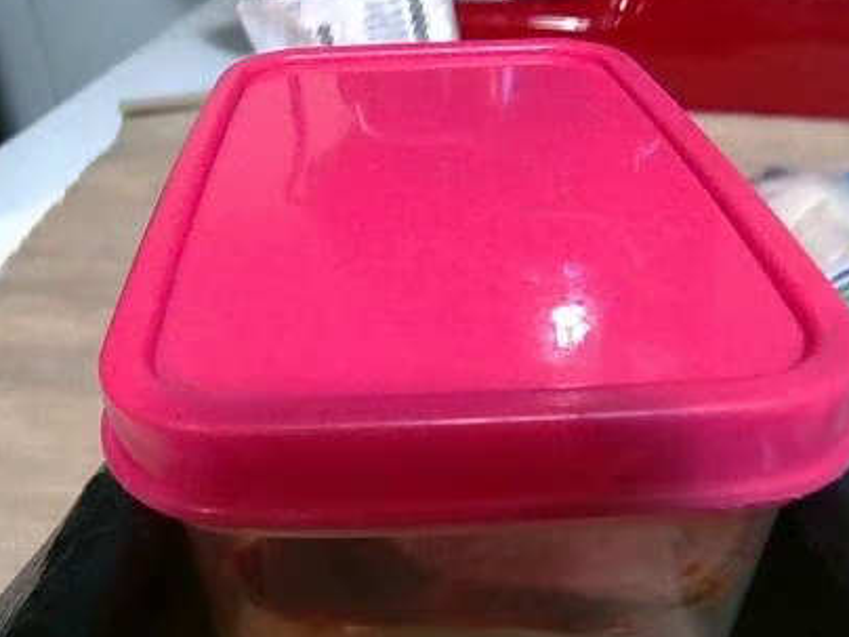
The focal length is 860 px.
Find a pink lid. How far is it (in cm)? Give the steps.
Position in the image: (448, 286)
Edge pixels: (119, 298), (819, 272)
Size in pixels = √((819 - 119)² + (298 - 272)²) = 700 px
Real size ≈ 6.1 cm
Depth = focal length × real size / size in pixels = 860 × 6.1 / 700 = 7.5 cm
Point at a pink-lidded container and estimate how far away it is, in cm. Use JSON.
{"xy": [475, 371], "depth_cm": 6.5}
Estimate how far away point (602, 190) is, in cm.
9.1
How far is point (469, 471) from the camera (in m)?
0.06
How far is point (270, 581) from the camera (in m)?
0.07
